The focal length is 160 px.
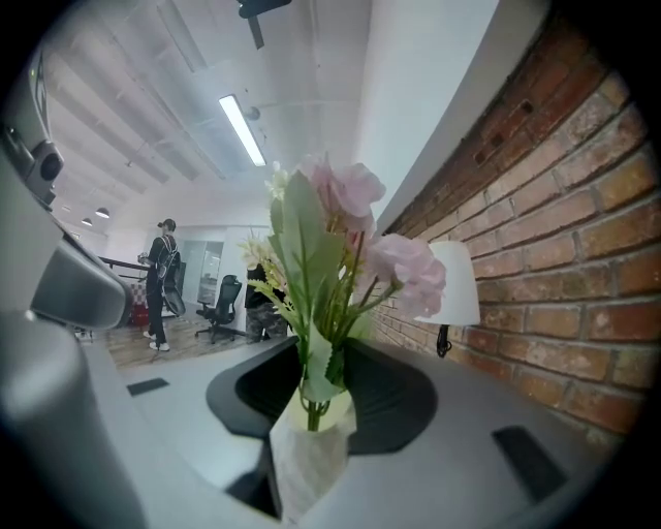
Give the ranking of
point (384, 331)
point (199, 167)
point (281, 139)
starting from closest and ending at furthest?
1. point (384, 331)
2. point (281, 139)
3. point (199, 167)

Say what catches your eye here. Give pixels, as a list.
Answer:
- pink flowers (352, 238)
- stems (308, 363)
- vase (310, 448)

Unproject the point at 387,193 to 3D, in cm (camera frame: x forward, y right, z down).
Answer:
(67.3, 30.1, -33.3)

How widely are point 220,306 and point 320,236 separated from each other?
2.817 m

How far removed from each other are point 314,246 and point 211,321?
3.099 metres

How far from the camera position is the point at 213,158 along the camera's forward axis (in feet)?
7.568

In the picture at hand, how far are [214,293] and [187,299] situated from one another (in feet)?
2.723

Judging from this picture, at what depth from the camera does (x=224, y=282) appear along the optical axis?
2.217 m

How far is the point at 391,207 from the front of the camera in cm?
70.8

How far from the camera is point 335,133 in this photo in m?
1.857

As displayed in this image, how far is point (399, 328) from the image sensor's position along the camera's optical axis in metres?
0.744

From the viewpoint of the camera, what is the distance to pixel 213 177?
293.6 cm

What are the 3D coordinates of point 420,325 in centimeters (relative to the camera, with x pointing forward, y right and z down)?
(55.7, 39.7, 25.6)

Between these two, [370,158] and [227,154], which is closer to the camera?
[370,158]

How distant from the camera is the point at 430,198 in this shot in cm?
54.6

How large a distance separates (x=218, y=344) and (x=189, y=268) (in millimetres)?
1984

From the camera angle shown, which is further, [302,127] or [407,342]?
[302,127]

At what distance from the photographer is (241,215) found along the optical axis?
2829mm
